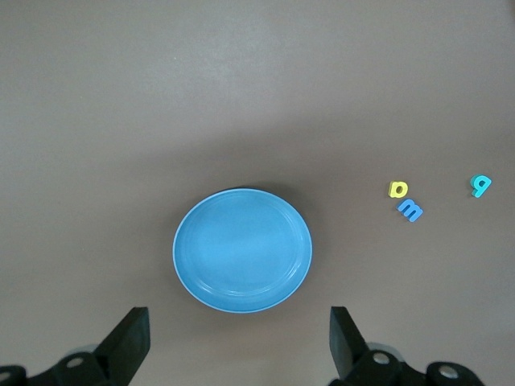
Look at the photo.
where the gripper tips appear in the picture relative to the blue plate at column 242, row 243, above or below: below
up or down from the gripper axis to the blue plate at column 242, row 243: down
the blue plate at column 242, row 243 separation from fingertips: 11.7 inches
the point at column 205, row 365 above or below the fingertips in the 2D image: below
